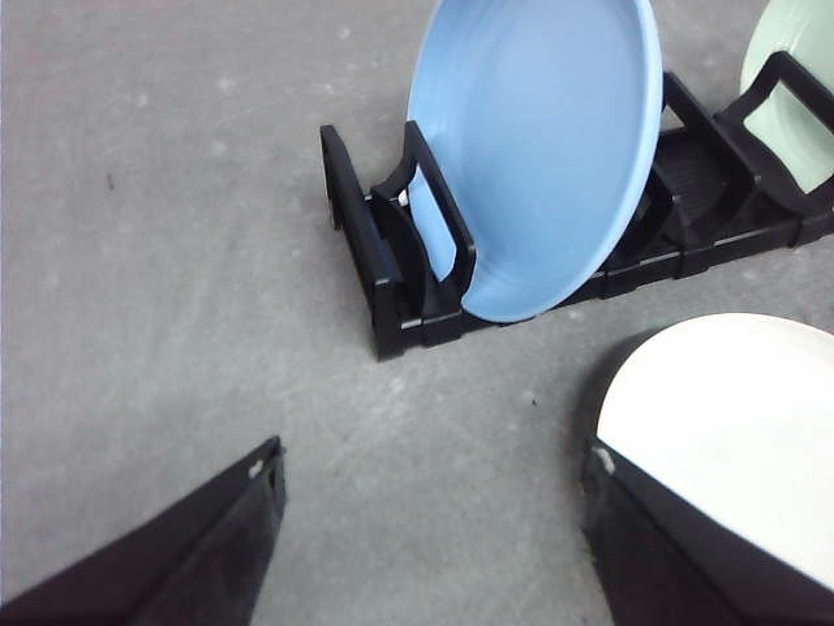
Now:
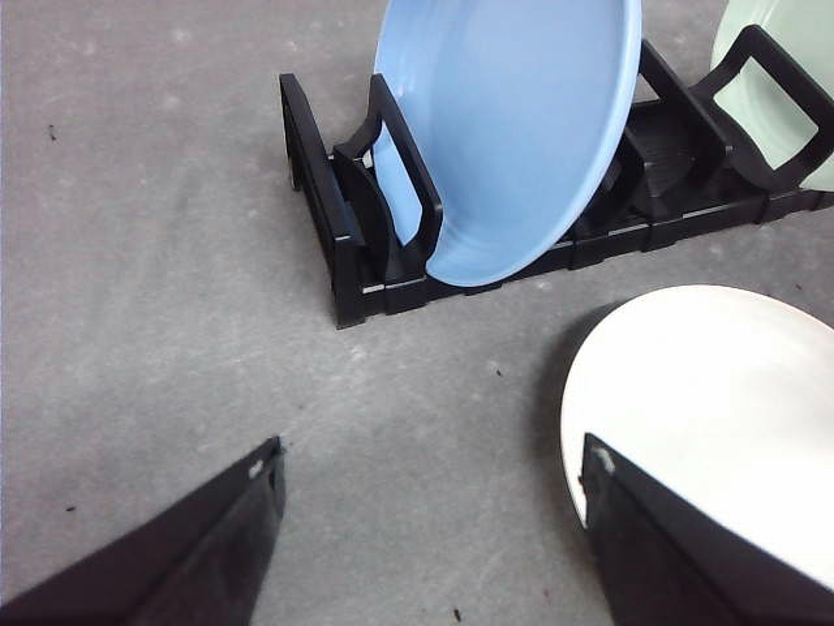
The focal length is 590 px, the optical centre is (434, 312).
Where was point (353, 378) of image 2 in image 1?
[394, 410]
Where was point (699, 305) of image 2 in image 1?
[732, 333]
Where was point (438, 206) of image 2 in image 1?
[471, 247]
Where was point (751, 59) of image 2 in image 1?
[780, 82]
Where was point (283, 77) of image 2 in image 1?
[323, 129]
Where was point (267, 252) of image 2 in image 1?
[311, 289]
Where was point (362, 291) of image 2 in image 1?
[401, 326]
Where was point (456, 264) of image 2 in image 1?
[490, 298]
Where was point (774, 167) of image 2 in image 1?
[807, 190]
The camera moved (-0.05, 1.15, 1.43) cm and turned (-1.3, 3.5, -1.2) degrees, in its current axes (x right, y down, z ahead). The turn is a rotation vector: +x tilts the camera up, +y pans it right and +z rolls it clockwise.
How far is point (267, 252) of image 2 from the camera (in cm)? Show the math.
In image 1: (311, 289)
Lens distortion: small
Corrected for the turn = (311, 289) rotated by (1.3, -3.5, 1.2) degrees = (273, 272)
Disparity in y = 272 - 252 = 20 px
Pixels from centre = 272 - 312 = -40 px
Depth = (focal length × move down - pixels from centre × move ahead) / disparity = (590 × 1.15 - (-40) × 1.43) / 20 = (678.5 - (-57.2)) / 20 = 735.7 / 20 = 36.8 cm
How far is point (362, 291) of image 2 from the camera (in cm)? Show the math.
In image 1: (401, 326)
Lens distortion: small
Corrected for the turn = (401, 326) rotated by (1.3, -3.5, 1.2) degrees = (365, 312)
Disparity in y = 312 - 291 = 21 px
Pixels from centre = 312 - 312 = 0 px
Depth = (focal length × move down - pixels from centre × move ahead) / disparity = (590 × 1.15 - 0 × 1.43) / 21 = (678.5 - 0) / 21 = 678.5 / 21 = 32.3 cm
